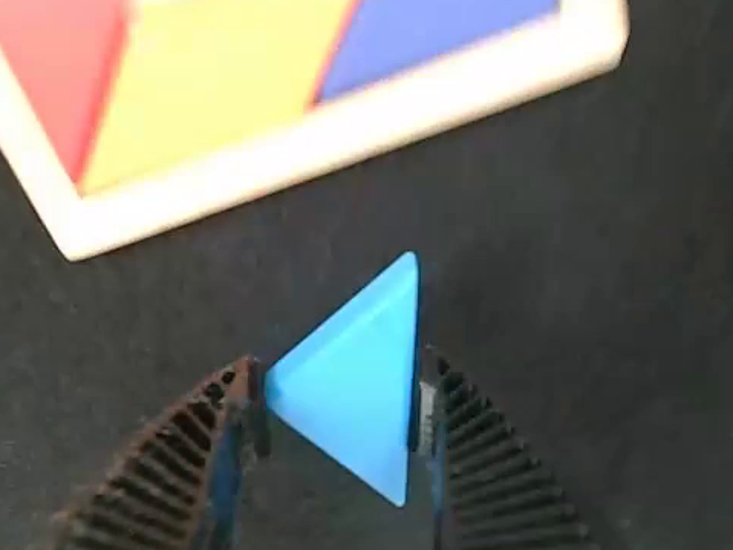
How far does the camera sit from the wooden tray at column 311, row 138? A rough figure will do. roughly 6 inches
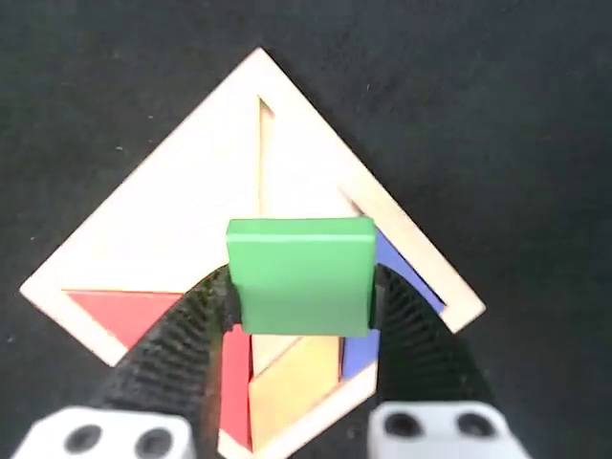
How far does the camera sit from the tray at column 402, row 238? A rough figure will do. roughly 6 inches
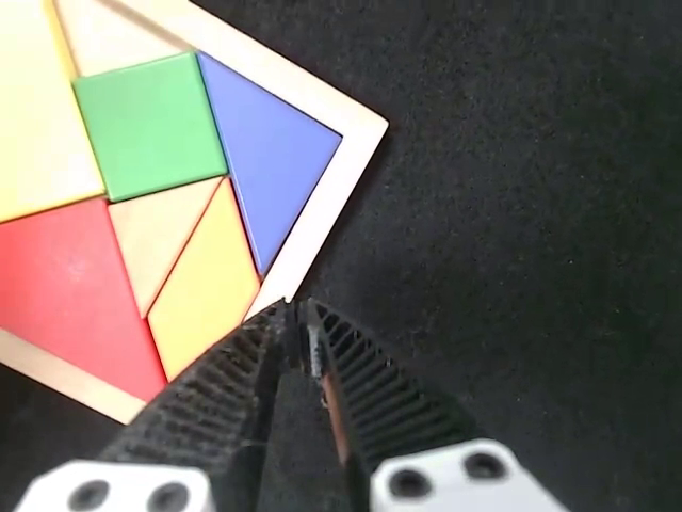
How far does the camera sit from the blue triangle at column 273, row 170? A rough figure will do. roughly 6 inches
